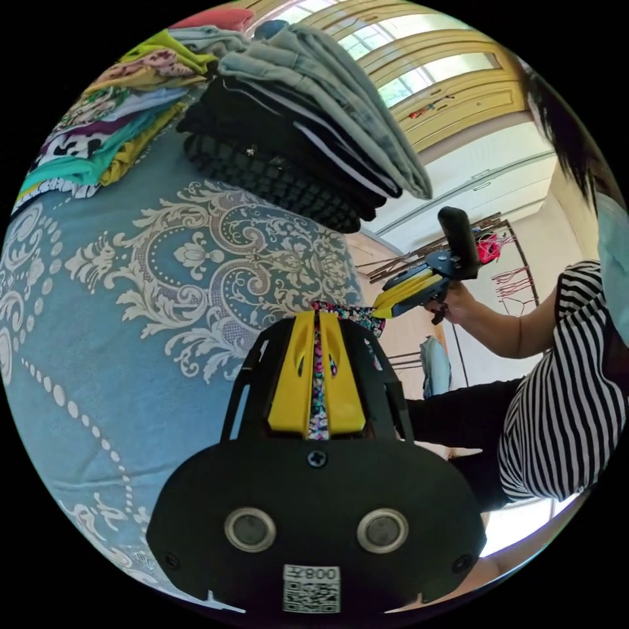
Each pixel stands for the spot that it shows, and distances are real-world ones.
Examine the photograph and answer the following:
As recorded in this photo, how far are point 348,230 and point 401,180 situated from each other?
0.733 feet

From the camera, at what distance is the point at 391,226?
2241 millimetres

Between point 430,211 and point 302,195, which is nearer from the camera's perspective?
point 302,195

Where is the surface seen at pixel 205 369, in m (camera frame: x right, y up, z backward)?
(-0.159, -0.070, -0.224)

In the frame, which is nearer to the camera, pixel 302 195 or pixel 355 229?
pixel 302 195

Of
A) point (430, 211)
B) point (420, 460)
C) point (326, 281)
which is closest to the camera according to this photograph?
point (420, 460)

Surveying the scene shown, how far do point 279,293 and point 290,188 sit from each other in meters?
0.247

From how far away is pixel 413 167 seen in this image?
0.302 m

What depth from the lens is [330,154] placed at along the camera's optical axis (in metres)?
0.283

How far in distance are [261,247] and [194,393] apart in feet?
0.932

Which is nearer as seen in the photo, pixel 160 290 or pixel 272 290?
pixel 160 290

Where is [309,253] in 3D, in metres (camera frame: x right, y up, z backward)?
(-0.021, 0.162, -0.426)

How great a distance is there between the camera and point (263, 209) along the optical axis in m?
0.365

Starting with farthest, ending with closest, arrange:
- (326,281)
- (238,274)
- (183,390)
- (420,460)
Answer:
1. (326,281)
2. (238,274)
3. (183,390)
4. (420,460)

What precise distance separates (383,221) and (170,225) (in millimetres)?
2513

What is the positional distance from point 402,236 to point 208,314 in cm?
296.3

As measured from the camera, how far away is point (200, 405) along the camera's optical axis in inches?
8.11

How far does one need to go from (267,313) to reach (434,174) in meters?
2.229

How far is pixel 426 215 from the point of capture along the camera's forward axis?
6.457ft

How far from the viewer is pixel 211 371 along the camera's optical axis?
9.03 inches

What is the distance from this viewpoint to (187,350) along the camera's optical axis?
21.3 centimetres

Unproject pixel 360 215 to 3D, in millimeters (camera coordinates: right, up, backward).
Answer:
(122, 303, -472)

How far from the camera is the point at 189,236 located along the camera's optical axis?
0.789 feet
